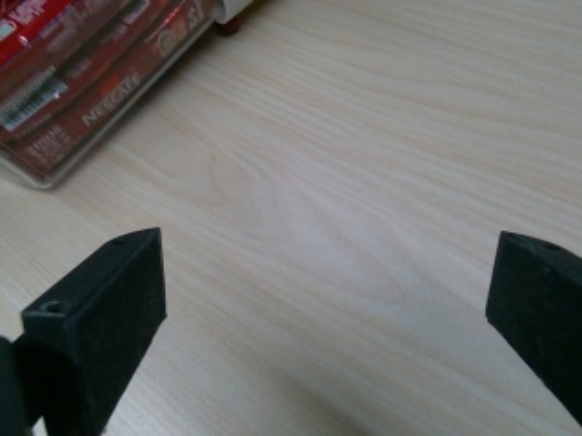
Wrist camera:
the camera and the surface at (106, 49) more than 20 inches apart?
no
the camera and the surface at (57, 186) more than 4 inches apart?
yes
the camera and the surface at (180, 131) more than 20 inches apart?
no
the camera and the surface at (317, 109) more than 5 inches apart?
yes
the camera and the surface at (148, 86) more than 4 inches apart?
yes
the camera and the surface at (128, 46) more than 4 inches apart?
yes
